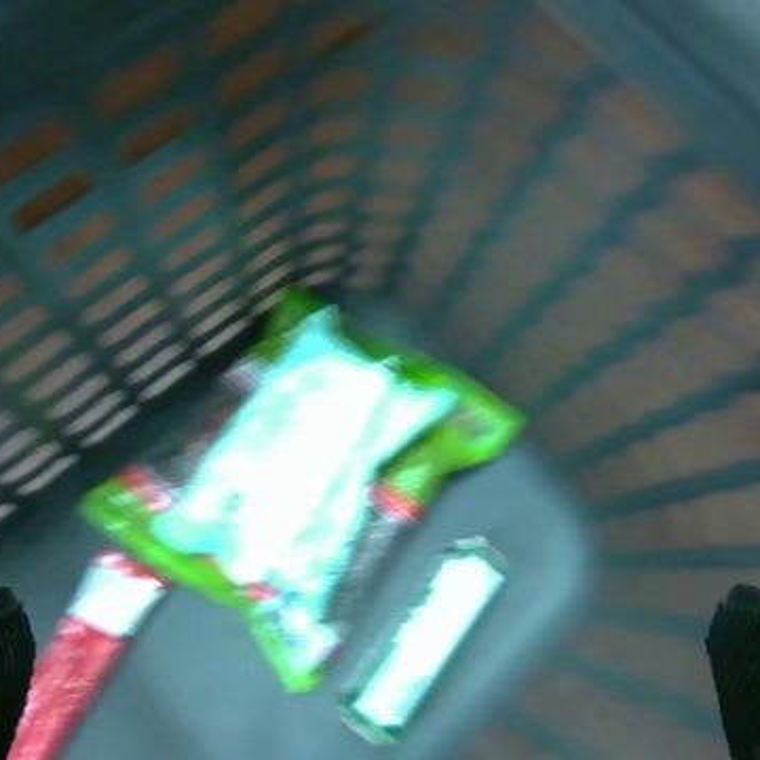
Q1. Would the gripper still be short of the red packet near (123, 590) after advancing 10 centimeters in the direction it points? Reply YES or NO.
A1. YES.

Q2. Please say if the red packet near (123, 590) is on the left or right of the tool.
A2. Hmm, left.

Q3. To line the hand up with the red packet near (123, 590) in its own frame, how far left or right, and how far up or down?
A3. The gripper should go 11.9 centimeters left and 15.8 centimeters down.

